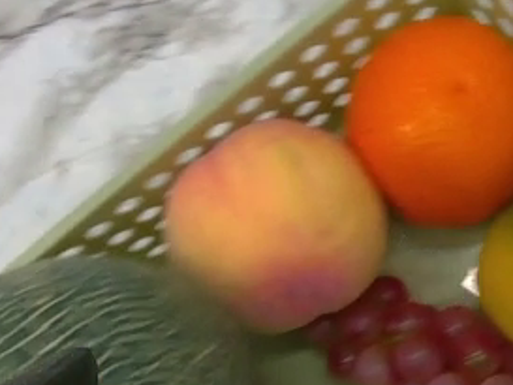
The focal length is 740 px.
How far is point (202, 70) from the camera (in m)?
0.352
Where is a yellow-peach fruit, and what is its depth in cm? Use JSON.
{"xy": [275, 218], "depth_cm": 24.9}
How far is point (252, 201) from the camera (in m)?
0.251
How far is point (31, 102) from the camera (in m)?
0.371
